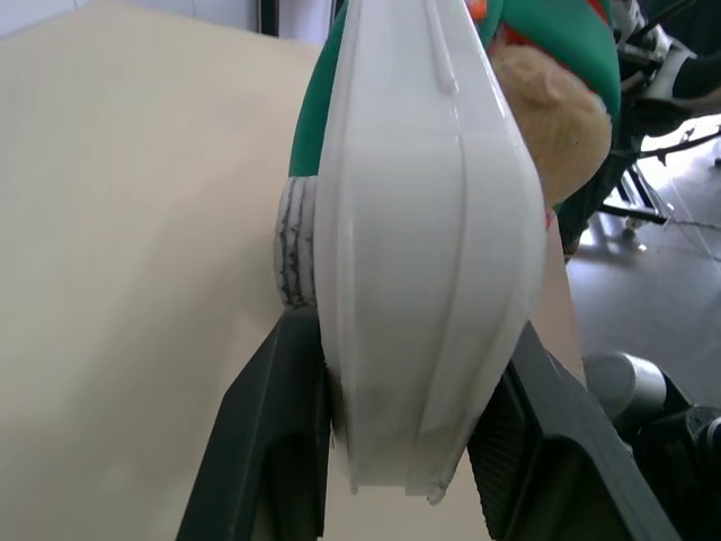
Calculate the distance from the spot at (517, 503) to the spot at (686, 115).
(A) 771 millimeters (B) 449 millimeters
(B)

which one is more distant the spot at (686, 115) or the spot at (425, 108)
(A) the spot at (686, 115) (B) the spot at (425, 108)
(A)

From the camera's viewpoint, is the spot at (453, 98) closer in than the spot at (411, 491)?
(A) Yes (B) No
(A)

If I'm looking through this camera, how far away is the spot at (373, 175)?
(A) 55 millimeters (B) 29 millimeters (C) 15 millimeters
(A)

